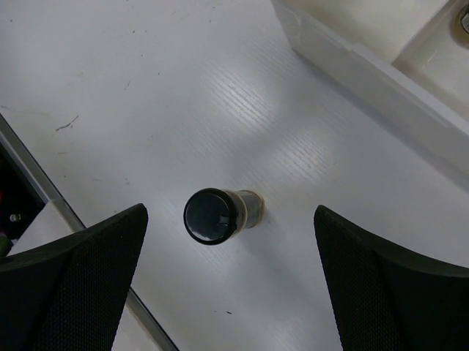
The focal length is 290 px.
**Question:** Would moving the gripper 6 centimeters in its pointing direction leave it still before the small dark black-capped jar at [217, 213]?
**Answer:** No.

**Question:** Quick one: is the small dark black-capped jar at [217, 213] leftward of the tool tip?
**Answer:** Yes.

